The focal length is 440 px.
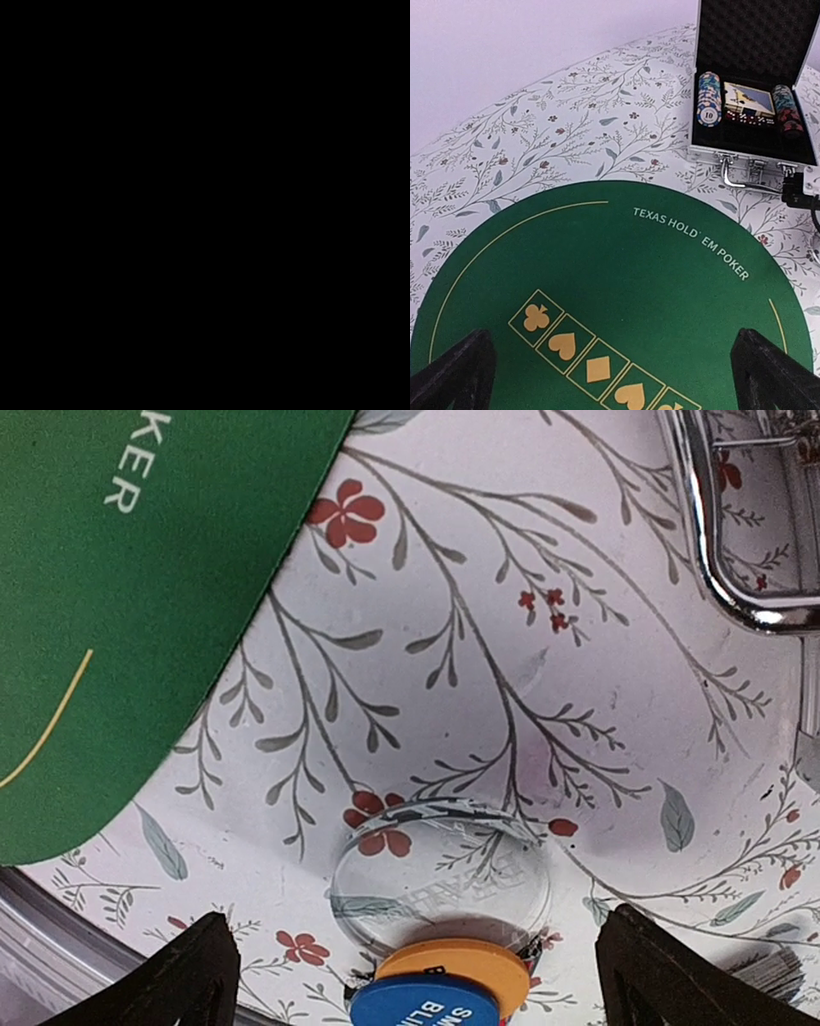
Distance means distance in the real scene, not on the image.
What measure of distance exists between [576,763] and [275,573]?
0.271 feet

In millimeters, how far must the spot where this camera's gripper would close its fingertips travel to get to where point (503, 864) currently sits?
32

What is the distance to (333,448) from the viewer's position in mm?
78

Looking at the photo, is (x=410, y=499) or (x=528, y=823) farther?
(x=528, y=823)

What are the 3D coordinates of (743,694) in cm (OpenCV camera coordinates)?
(8.7, -0.5, 9.2)

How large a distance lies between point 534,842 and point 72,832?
0.15 m

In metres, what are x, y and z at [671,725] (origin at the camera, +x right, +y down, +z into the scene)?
(0.065, 0.003, 0.096)

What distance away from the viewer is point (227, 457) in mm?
79

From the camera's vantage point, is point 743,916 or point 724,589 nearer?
point 724,589

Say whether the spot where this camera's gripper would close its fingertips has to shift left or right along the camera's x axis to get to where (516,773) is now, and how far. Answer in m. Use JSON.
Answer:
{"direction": "right", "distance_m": 0.024}

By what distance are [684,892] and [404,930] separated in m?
0.09

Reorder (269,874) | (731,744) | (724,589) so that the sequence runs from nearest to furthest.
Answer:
(724,589)
(731,744)
(269,874)

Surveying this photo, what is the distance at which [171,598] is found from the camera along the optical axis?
0.296 feet

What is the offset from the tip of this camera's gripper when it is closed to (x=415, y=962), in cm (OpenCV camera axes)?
(0.0, 1.8, 1.7)

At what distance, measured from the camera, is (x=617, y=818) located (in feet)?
0.35

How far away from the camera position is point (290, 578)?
0.295ft

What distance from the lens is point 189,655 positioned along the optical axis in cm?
9.5

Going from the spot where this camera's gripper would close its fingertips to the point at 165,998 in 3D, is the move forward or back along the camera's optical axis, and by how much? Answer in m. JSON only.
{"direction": "back", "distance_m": 0.031}

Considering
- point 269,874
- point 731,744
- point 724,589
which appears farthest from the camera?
point 269,874

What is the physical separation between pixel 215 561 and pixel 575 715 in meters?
0.09

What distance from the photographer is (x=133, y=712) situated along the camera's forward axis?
10.1 cm

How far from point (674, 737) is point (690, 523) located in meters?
0.05

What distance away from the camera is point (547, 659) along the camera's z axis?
93mm

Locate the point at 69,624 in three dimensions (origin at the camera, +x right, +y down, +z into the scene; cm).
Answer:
(-9.5, -2.5, 9.3)

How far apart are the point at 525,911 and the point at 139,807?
0.396ft

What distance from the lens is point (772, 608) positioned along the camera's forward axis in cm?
7.0

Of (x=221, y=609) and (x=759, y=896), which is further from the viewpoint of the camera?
(x=759, y=896)
